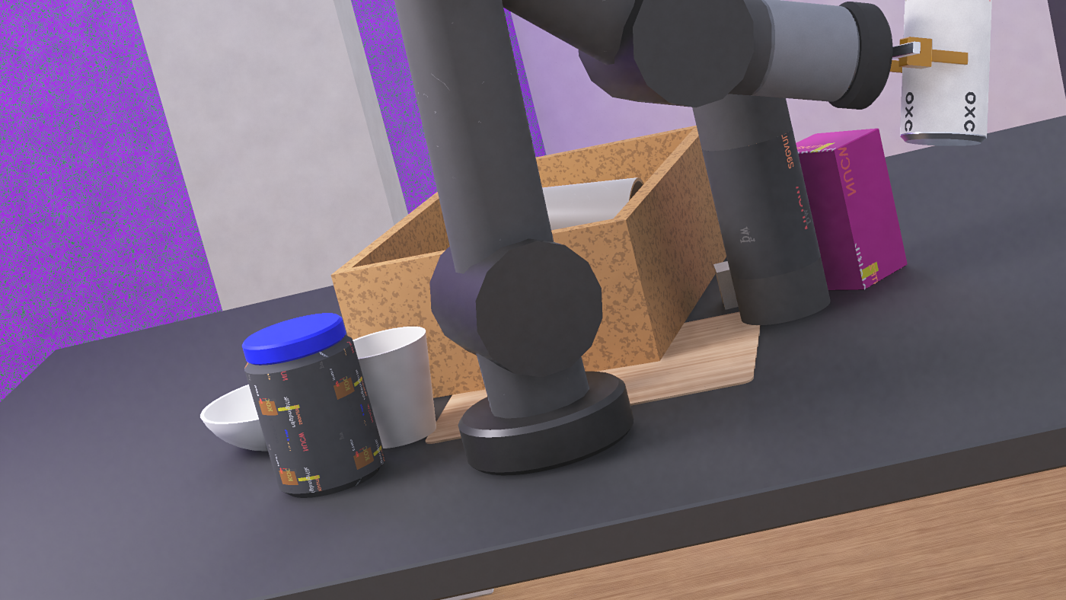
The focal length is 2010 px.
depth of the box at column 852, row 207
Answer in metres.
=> Along the camera's viewing axis, the box at column 852, row 207 is 1.68 m out.
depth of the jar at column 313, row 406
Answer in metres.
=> Along the camera's viewing axis, the jar at column 313, row 406 is 1.48 m out.
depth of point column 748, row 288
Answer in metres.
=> Along the camera's viewing axis, point column 748, row 288 is 1.65 m out.
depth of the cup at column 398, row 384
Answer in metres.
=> Along the camera's viewing axis, the cup at column 398, row 384 is 1.56 m out.
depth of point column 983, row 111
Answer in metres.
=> Along the camera's viewing axis, point column 983, row 111 is 1.54 m out.
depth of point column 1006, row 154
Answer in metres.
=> Along the camera's viewing axis, point column 1006, row 154 is 2.06 m out.
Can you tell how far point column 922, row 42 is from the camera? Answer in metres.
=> The camera is separated from point column 922, row 42 by 1.50 m.
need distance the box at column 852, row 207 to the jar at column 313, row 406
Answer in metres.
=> The distance separating the box at column 852, row 207 and the jar at column 313, row 406 is roughly 0.50 m.
